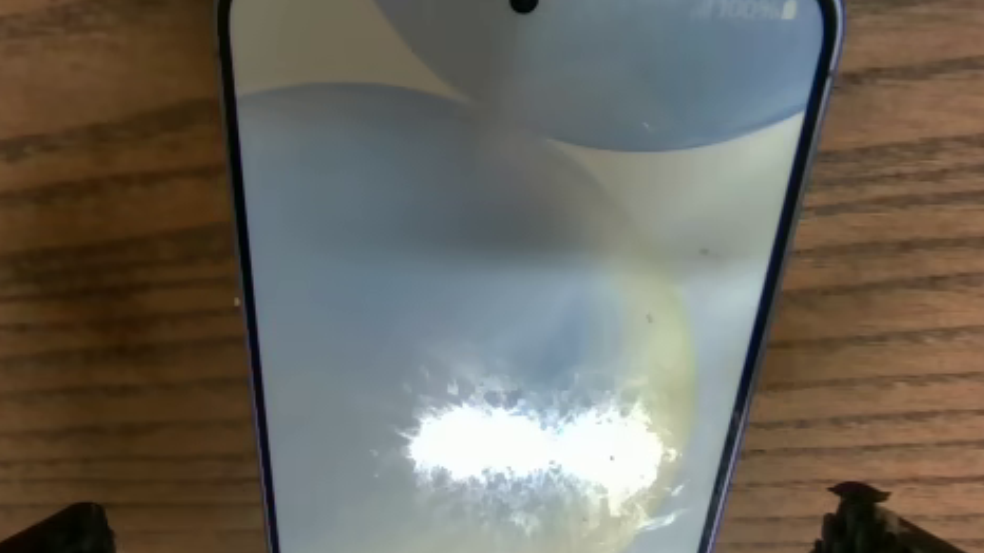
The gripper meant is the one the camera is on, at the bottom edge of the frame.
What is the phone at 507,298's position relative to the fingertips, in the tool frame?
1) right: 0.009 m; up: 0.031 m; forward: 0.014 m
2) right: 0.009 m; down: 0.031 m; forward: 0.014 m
1
